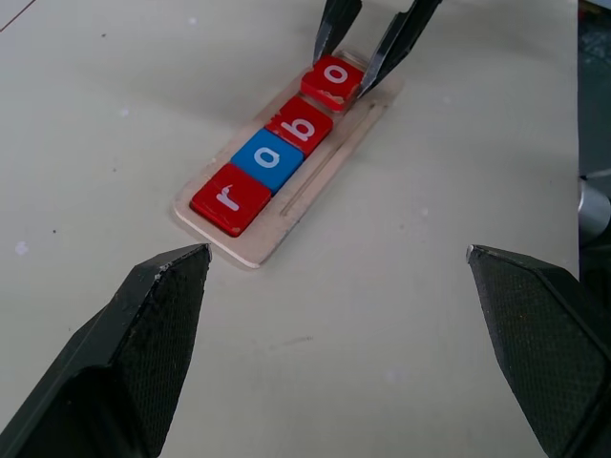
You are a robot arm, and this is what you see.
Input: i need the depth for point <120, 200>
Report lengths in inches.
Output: 7.8 inches
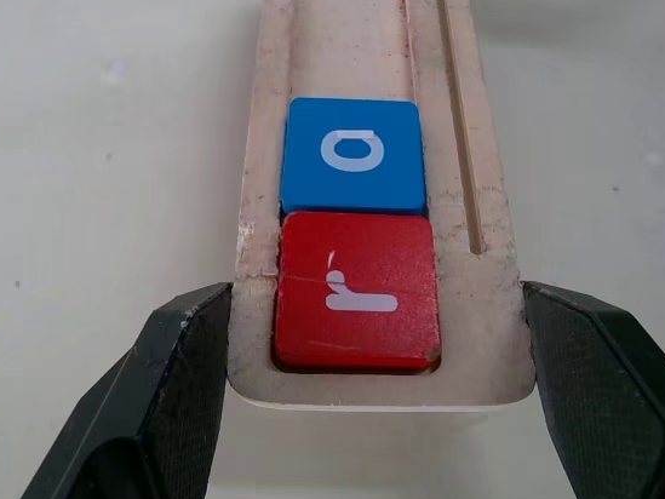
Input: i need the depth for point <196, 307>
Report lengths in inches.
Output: 3.2 inches
